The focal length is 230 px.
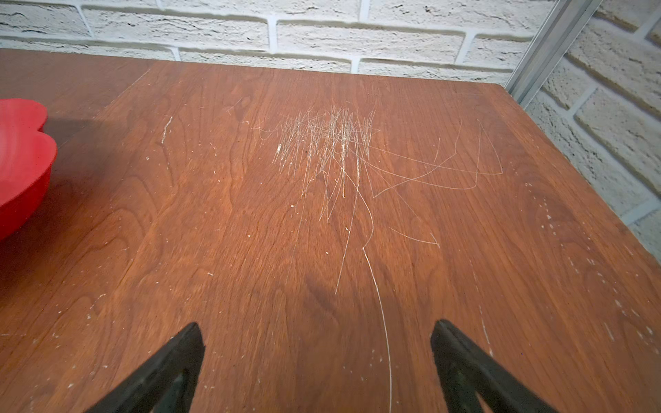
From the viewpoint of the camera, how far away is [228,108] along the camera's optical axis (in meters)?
0.323

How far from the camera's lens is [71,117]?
298 millimetres

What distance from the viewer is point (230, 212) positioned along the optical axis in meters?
0.217

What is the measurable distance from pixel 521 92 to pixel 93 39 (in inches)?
29.14

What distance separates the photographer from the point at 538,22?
0.346 meters

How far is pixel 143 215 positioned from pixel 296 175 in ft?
0.482

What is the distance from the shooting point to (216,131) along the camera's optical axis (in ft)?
0.953

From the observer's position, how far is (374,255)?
196 mm

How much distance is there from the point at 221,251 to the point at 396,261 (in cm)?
14.6

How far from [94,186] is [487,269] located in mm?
370

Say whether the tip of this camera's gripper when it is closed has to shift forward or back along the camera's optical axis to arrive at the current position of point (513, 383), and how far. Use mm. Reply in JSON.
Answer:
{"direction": "back", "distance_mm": 32}

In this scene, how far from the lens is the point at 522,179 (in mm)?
259

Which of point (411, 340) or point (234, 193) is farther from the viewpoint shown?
point (234, 193)

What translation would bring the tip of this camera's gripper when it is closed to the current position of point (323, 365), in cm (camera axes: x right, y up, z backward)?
(0.4, -4.8, -5.4)

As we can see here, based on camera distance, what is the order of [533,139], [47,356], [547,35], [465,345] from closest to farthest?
[465,345] < [47,356] < [533,139] < [547,35]

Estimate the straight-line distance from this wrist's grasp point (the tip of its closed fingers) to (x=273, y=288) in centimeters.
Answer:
8.9

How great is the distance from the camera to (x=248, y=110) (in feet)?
1.055

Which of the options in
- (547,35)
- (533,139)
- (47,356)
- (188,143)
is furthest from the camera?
(547,35)

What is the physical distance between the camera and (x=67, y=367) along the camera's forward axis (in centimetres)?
14.2

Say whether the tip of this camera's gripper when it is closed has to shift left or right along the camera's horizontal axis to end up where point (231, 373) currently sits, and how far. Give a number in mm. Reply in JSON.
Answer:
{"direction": "left", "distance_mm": 52}

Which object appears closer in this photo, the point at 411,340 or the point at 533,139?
the point at 411,340

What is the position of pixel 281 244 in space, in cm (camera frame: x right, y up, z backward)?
(-3.2, -3.4, -19.9)

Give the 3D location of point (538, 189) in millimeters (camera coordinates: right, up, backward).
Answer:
(240, 12, -251)

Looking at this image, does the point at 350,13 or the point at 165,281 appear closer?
the point at 165,281

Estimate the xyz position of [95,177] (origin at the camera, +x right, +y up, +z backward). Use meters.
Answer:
(-0.228, 0.023, -0.237)

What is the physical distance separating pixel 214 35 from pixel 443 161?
400mm

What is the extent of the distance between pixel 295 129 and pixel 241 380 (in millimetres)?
246
